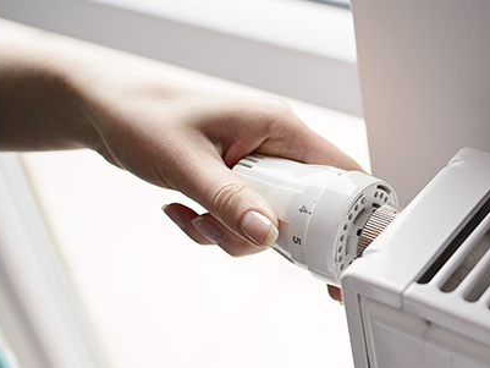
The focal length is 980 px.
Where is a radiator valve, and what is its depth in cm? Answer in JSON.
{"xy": [320, 210], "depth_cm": 39.0}
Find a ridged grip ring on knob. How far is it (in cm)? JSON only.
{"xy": [376, 225], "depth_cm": 39.0}
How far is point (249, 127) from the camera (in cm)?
46.3
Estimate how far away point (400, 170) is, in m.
0.47
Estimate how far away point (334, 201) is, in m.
0.39
